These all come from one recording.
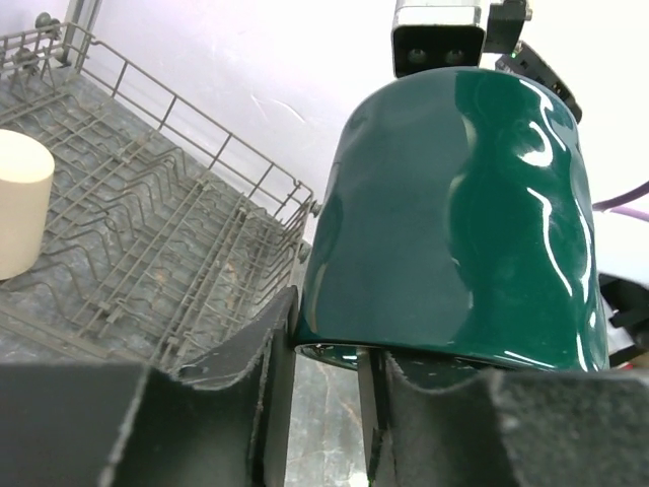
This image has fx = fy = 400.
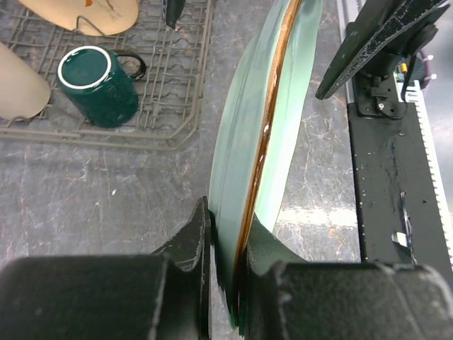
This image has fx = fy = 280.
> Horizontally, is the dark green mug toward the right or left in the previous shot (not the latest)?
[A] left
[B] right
B
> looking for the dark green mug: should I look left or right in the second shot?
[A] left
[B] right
A
